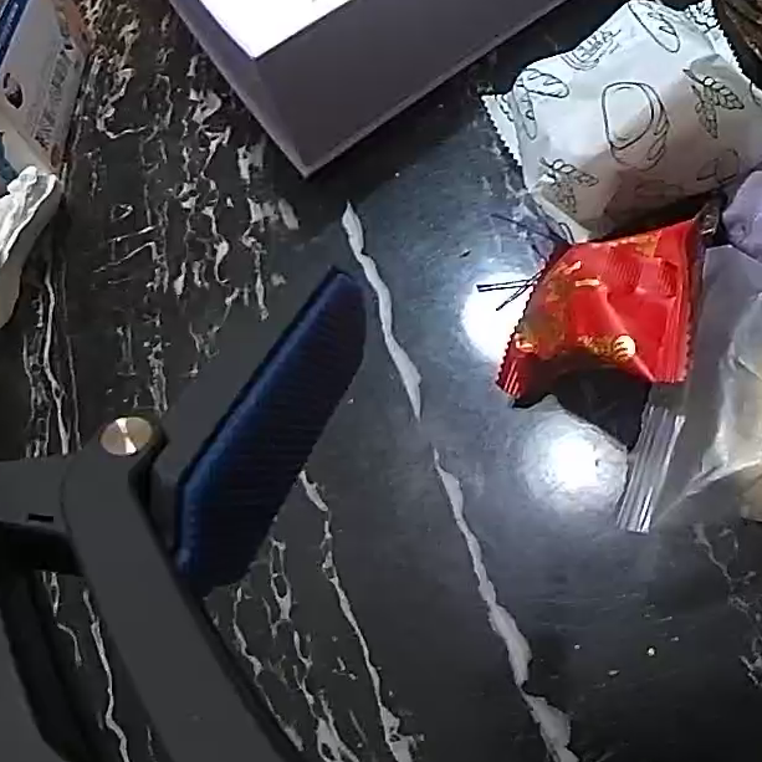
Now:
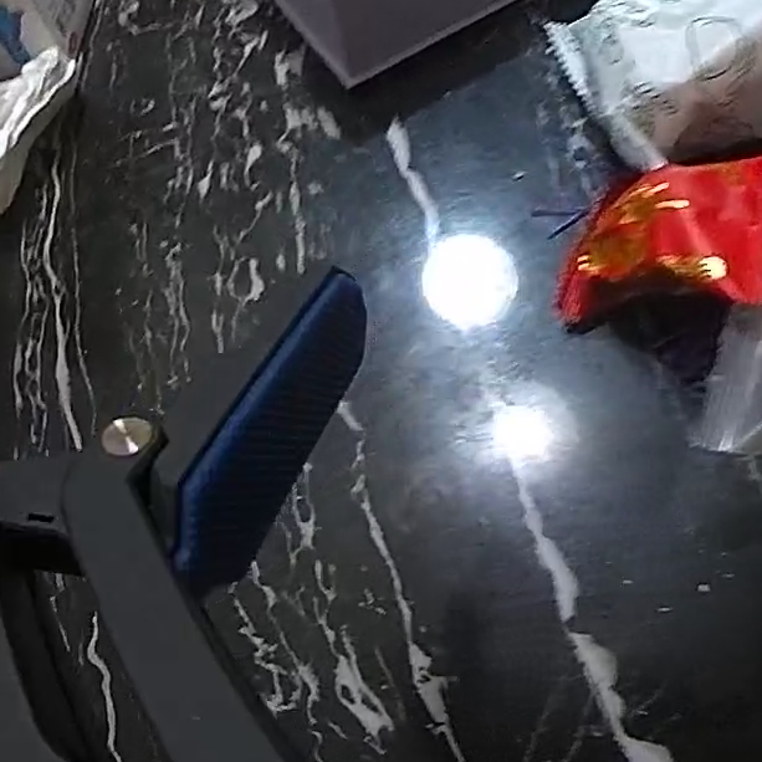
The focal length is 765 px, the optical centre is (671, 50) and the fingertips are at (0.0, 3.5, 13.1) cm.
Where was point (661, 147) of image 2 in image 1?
[586, 219]
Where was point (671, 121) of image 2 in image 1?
[594, 192]
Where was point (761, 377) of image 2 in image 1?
[676, 457]
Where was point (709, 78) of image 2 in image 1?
[623, 147]
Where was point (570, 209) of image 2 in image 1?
[515, 281]
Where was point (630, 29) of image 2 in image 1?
[546, 103]
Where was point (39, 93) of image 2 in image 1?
[23, 209]
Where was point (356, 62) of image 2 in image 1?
[308, 153]
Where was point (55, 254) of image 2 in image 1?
[53, 359]
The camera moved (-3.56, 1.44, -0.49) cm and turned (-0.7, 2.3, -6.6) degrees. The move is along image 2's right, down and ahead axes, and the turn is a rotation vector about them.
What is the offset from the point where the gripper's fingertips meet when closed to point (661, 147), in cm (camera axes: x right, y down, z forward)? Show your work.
In image 1: (586, 219)
Lens distortion: small
Without the rotation = (586, 219) rotated by (0.7, -2.3, 6.6) degrees = (537, 198)
Parallax in x = 537 - 661 = -124 px
Pixels from centre = 537 - 671 = -134 px
Depth = (focal length * move right - pixels from centre * move ahead) / parallax = (765 * (-3.56) - (-134) * (-0.49)) / (-124) = (-2723.4 - 65.66) / (-124) = -2789.06 / (-124) = 22.5 cm
Right of the camera = (x - centre x) * depth / focal length = (661 - 671) * 22.5 / 765 = -0.3 cm
Down from the camera = (y - centre y) * depth / focal length = (147 - 50) * 22.5 / 765 = 2.9 cm
Offset = (right, down, depth) - fingertips = (-0.3, 2.9, 22.5) - (0.0, 3.5, 13.1) = (-0.3, -0.6, 9.4) cm
Between the fingers? no
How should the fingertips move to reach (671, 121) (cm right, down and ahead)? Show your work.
In image 1: (594, 192)
Lens distortion: small
Without the rotation = (594, 192) rotated by (0.7, -2.3, 6.6) degrees = (548, 172)
Parallax in x = 548 - 671 = -123 px
Pixels from centre = 548 - 671 = -123 px
Depth = (focal length * move right - pixels from centre * move ahead) / parallax = (765 * (-3.56) - (-123) * (-0.49)) / (-123) = (-2723.4 - 60.27) / (-123) = -2783.67 / (-123) = 22.6 cm
Right of the camera = (x - centre x) * depth / focal length = (671 - 671) * 22.6 / 765 = 0.0 cm
Down from the camera = (y - centre y) * depth / focal length = (121 - 50) * 22.6 / 765 = 2.1 cm
Offset = (right, down, depth) - fingertips = (0.0, 2.1, 22.6) - (0.0, 3.5, 13.1) = (0.0, -1.4, 9.5) cm
Between the fingers? no
